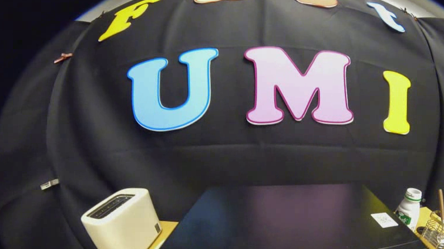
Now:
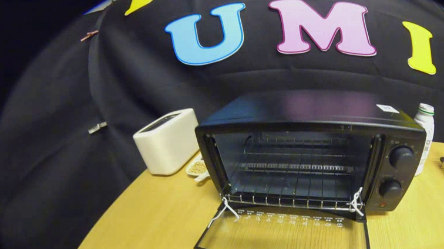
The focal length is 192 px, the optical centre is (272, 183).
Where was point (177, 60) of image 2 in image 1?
[134, 120]
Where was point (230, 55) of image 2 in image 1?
[193, 123]
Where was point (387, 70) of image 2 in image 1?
[362, 138]
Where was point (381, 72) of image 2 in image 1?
[356, 142]
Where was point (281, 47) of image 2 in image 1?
[251, 115]
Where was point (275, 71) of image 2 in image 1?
[242, 147]
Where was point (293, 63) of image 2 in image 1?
[263, 137]
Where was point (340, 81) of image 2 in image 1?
[313, 157]
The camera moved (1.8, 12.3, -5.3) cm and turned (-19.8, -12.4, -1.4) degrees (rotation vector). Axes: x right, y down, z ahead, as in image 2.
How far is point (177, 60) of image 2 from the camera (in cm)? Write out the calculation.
Same point in image 1: (134, 120)
Lens distortion: too large to triangulate
Depth by eye ≈ 51.6 cm
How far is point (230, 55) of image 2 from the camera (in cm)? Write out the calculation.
Same point in image 1: (193, 123)
Lens distortion: too large to triangulate
Depth by eye ≈ 51.5 cm
